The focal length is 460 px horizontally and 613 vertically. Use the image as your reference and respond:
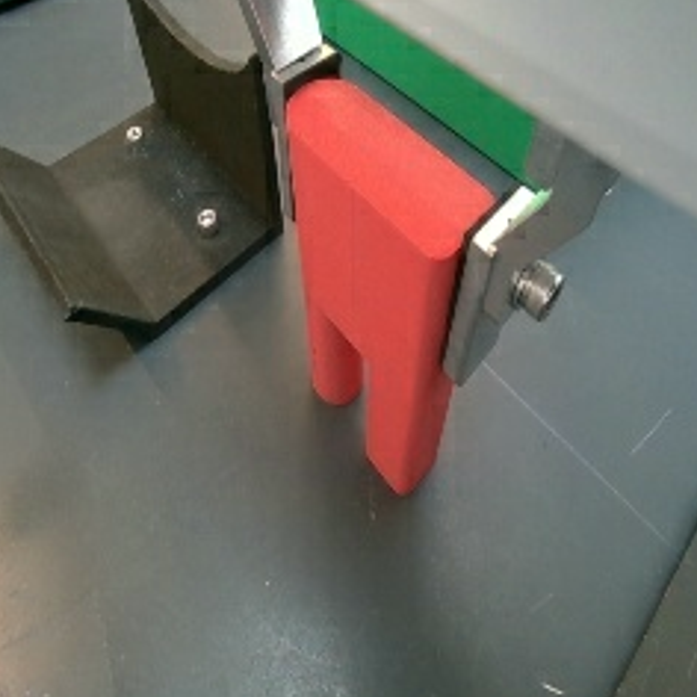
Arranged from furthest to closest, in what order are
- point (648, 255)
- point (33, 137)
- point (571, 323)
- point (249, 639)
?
point (33, 137) > point (648, 255) > point (571, 323) > point (249, 639)

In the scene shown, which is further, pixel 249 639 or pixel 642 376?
pixel 642 376

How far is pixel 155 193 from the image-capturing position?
254mm

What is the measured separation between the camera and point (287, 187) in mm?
158

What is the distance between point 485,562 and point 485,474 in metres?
0.028

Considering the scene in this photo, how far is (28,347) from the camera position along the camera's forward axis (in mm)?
217

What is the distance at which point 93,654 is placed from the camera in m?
0.158

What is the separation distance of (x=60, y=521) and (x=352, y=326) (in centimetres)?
13.0

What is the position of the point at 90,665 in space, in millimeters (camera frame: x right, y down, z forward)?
(-89, 82, 156)

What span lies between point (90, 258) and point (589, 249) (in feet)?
0.832

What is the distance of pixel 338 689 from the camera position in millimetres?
154

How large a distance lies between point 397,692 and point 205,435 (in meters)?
0.107

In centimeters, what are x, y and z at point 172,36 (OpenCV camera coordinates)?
(-8.8, -11.8, 23.4)

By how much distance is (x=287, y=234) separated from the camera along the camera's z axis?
0.251 m

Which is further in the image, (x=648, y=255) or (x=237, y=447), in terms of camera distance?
(x=648, y=255)

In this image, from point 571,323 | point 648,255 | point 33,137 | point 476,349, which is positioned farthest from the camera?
point 33,137

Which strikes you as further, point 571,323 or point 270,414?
point 571,323

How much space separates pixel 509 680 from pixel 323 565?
71 mm

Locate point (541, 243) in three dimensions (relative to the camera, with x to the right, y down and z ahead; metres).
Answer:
(0.043, -0.017, 0.101)

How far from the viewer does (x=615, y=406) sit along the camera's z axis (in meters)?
0.204

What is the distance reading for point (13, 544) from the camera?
0.574 feet

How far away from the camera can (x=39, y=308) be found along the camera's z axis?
8.94 inches

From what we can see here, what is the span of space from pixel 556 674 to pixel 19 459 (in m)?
0.218
